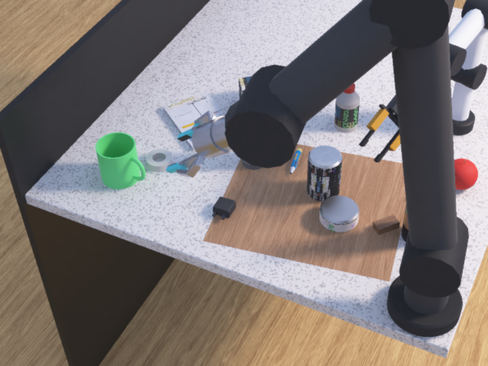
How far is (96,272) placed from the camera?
2278 millimetres

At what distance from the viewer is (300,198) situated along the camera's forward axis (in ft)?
5.969

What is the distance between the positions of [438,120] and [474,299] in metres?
1.524

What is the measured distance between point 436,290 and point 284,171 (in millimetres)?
540

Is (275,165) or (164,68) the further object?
(164,68)

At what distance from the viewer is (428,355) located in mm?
2466

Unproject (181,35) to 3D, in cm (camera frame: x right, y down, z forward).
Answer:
(-17.8, -41.8, 229.7)

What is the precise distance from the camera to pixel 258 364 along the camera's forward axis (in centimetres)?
245.9

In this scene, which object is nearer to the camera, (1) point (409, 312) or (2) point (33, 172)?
(1) point (409, 312)

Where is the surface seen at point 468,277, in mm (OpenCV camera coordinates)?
(456, 191, 1647)

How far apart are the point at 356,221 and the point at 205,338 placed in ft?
3.150

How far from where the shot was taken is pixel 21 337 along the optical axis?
2.554 meters

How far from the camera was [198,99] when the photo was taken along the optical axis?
6.770 ft

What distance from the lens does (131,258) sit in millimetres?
2458

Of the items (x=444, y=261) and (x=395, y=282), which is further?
(x=395, y=282)

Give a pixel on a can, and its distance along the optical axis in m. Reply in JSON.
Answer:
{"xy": [338, 213], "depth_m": 1.734}

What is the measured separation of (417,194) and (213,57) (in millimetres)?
1015

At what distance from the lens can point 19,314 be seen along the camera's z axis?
8.589 ft
